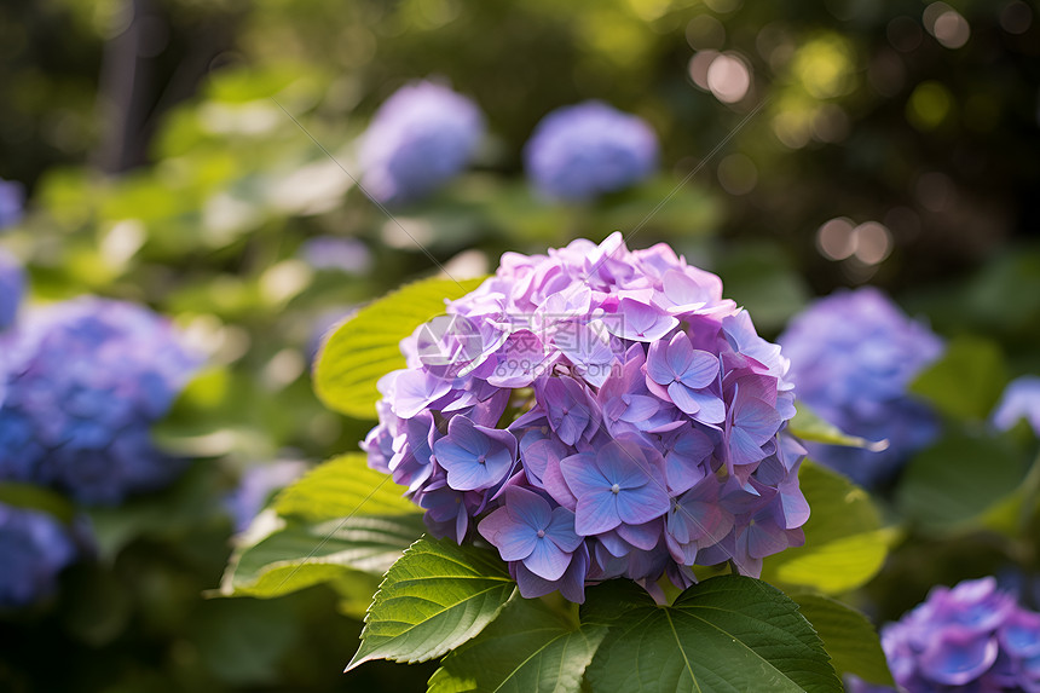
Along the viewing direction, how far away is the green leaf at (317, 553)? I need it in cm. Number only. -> 50.2
